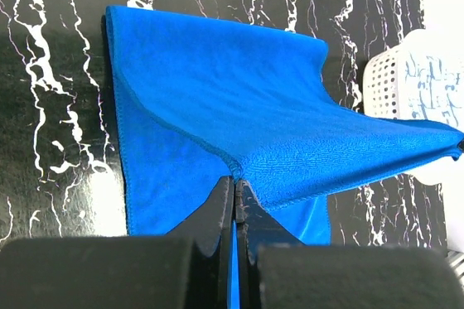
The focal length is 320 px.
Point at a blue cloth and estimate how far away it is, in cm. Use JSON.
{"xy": [230, 87], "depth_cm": 37.3}
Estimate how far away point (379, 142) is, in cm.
21.7
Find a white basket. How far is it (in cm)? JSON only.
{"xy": [423, 79], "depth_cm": 58.1}
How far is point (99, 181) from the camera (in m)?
0.313
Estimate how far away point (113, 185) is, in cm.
32.0
